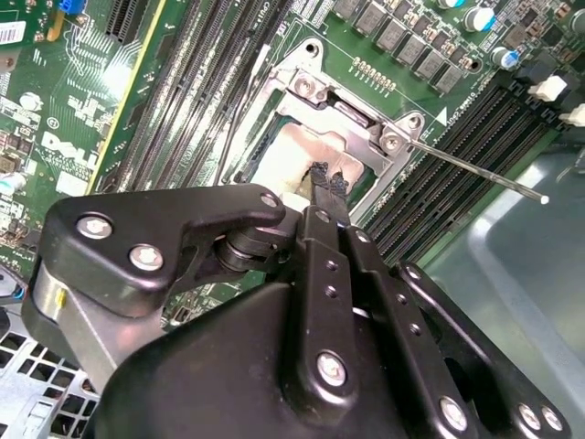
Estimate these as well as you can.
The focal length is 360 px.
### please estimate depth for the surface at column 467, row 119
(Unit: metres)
0.159 m or so.

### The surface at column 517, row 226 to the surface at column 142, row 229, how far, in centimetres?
It comes to 16.9 cm.

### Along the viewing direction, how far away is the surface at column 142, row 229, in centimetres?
7.6 cm or so.

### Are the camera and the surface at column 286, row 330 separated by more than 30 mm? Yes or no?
yes

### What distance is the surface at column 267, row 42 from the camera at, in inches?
The surface at column 267, row 42 sits about 5.7 in away.

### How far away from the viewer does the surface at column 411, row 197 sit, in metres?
0.182 m from the camera.

